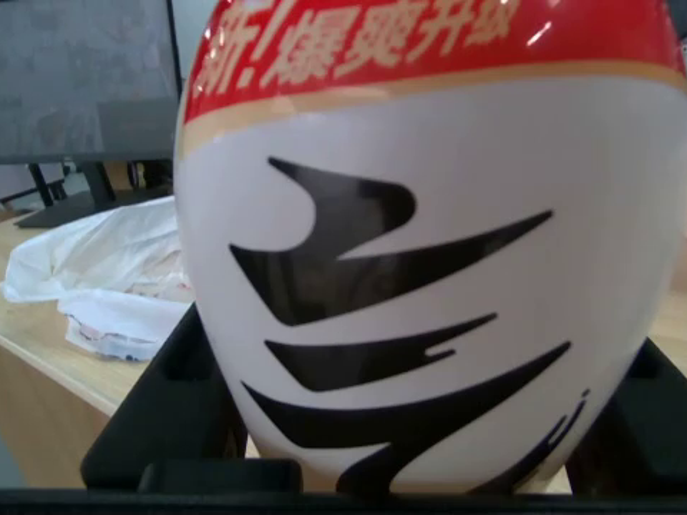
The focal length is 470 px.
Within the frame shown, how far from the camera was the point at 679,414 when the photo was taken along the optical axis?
7.1 cm

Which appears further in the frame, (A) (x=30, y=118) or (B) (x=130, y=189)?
(B) (x=130, y=189)

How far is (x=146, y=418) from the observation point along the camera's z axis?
0.07 m

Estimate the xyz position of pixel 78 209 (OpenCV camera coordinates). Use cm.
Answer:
(-51.0, -9.2, 91.9)

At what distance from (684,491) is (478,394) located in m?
0.03

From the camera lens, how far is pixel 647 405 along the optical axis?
72 mm

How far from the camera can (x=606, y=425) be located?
0.241 feet

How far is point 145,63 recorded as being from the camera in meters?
0.79

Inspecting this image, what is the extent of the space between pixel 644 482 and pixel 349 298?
0.05 meters

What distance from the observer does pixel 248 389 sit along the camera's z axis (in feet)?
0.23

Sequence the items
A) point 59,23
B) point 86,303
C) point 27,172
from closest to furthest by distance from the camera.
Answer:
point 86,303
point 59,23
point 27,172

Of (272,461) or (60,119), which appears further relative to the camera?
(60,119)

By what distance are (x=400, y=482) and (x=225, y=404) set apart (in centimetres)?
3.1

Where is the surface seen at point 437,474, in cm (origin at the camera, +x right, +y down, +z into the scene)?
(1.3, 3.1, 6.7)

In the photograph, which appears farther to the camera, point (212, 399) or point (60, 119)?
point (60, 119)

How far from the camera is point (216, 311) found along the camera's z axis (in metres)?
0.07

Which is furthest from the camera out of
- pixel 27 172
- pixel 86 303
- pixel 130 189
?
pixel 27 172

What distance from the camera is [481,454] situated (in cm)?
6.5

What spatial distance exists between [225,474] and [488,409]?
0.118 ft

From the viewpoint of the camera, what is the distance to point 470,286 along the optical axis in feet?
0.18

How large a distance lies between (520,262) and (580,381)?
22 millimetres

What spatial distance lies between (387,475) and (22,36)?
3.410 ft

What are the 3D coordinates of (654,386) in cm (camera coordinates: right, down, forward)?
(5.1, 2.1, 7.5)
